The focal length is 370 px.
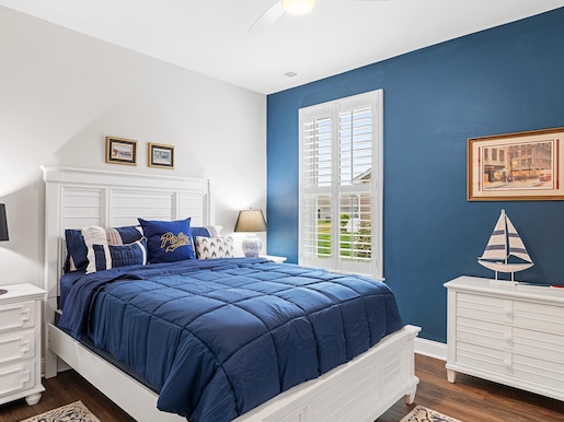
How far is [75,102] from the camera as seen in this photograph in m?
3.15

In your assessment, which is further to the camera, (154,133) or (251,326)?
(154,133)

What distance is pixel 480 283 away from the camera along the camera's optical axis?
2979mm

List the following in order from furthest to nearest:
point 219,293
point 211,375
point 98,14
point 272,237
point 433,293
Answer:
point 272,237 → point 433,293 → point 98,14 → point 219,293 → point 211,375

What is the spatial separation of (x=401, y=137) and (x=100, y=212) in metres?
2.92

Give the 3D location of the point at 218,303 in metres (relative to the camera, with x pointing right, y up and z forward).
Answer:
(-0.33, -0.47, 1.90)

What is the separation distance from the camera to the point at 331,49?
3.59m

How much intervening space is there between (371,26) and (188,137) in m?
2.12

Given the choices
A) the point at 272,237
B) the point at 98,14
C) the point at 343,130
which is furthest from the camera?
the point at 272,237

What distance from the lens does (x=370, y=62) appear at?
3918mm

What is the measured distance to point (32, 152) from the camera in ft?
9.53

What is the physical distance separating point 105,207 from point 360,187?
8.29ft

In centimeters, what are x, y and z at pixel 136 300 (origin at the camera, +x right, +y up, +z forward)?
(-81, -50, 205)

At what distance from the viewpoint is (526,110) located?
120 inches

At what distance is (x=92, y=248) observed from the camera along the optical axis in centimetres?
279

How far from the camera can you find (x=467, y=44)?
3334 millimetres

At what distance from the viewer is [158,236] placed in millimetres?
3164

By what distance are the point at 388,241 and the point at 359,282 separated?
1.43 m

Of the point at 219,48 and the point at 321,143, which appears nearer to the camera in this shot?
the point at 219,48

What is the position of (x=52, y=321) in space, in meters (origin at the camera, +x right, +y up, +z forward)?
(-1.83, -0.88, 2.89)

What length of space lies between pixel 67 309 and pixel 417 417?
245 centimetres

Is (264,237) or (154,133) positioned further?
(264,237)

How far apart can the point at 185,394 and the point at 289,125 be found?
372 centimetres
